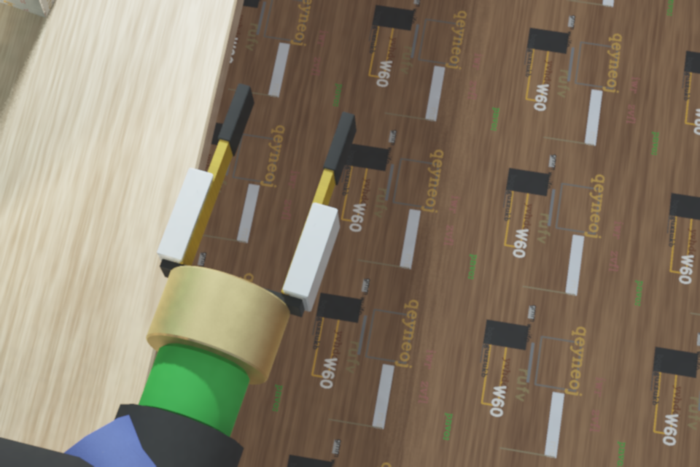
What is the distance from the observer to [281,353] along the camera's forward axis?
1.98 meters

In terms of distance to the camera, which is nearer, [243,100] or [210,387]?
[210,387]

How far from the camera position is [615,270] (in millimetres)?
2019

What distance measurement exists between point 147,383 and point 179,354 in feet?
0.09

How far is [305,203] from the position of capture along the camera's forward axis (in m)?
2.06

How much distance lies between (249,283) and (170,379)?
0.235 feet

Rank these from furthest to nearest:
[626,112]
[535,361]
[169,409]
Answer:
1. [626,112]
2. [535,361]
3. [169,409]

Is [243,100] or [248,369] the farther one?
[243,100]

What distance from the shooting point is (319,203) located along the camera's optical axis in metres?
0.94

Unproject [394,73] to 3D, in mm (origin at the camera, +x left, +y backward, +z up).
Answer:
(-62, -2130, 221)

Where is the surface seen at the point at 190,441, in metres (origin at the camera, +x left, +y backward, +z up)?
(0.090, -0.868, -0.117)

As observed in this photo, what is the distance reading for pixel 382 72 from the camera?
2131 mm

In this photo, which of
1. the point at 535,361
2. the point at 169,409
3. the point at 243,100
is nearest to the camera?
the point at 169,409

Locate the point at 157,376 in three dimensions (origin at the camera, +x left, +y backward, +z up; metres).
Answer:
(0.112, -0.897, -0.083)

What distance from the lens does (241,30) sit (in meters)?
2.16

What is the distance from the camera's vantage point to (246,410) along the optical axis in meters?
1.95

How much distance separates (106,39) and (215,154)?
189mm

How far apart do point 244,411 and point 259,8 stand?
1.918 feet

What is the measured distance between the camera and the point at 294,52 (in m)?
2.14

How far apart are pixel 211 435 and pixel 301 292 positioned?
104mm

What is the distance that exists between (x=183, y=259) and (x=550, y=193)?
1.19 metres

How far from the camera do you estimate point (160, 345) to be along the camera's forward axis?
92.3cm

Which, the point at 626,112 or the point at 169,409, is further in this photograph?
the point at 626,112
